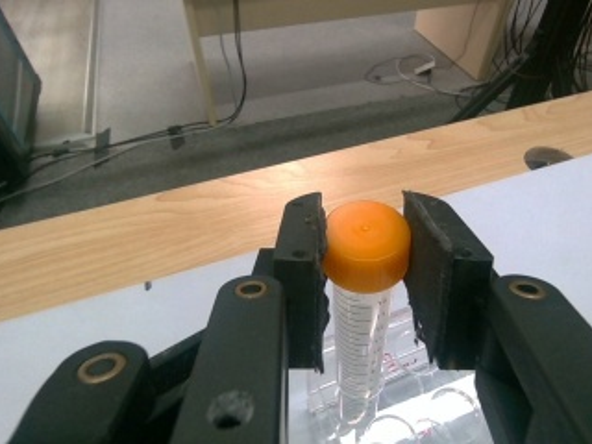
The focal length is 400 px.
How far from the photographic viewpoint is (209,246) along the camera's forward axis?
29.9cm

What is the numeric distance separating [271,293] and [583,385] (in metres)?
0.05

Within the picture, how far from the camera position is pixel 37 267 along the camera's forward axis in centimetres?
29.4

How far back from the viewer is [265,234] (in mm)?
305

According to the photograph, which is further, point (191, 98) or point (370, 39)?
point (370, 39)

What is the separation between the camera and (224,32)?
1286 millimetres

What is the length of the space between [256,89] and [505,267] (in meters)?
1.59

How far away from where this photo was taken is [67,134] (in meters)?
1.54

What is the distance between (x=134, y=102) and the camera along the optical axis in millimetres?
1691

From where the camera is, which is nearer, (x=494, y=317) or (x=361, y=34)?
(x=494, y=317)

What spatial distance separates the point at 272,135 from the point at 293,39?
2.638 ft

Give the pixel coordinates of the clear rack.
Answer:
(411, 411)

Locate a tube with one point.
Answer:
(356,348)

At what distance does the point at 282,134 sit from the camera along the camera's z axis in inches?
58.23

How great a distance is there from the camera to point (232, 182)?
13.65 inches

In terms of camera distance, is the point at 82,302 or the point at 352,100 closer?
the point at 82,302

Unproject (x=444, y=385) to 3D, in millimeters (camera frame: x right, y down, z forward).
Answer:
(75, 83, 198)

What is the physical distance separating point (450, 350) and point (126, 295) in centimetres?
22.0

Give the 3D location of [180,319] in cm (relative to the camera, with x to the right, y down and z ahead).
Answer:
(-6.7, 5.7, 23.9)
